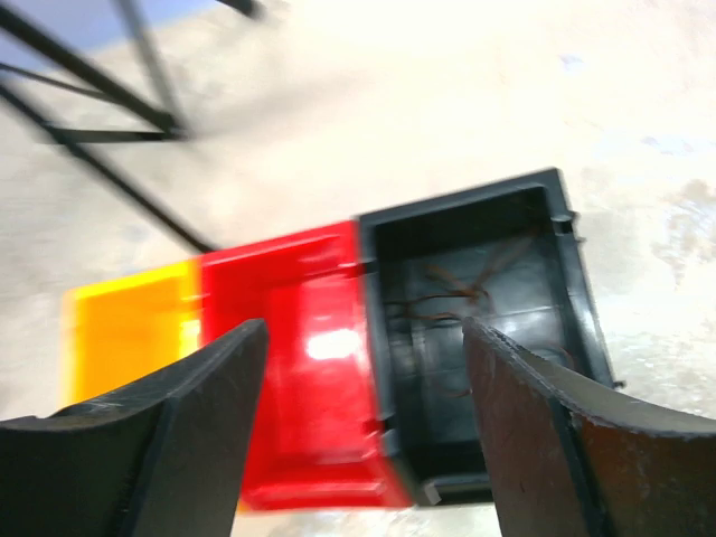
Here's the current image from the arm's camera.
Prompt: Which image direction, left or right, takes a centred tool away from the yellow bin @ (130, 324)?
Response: right

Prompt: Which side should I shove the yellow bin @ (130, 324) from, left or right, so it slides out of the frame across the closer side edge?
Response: right

